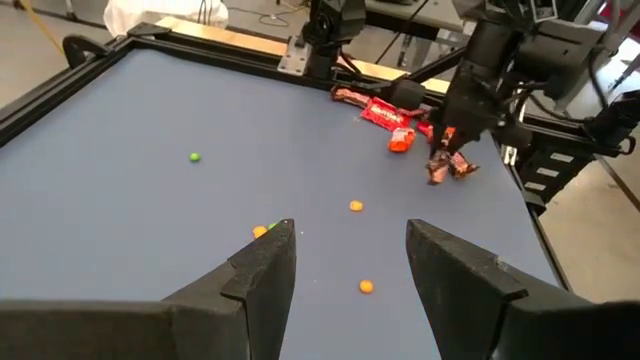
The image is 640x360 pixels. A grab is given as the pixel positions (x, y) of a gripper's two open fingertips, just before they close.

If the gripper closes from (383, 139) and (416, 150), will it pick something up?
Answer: Yes

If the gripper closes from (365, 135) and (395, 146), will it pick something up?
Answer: No

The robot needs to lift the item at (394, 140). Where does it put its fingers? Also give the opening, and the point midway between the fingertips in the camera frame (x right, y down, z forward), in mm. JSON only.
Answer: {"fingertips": [[385, 138], [415, 150]], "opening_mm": 53, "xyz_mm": [132, -66, 548]}

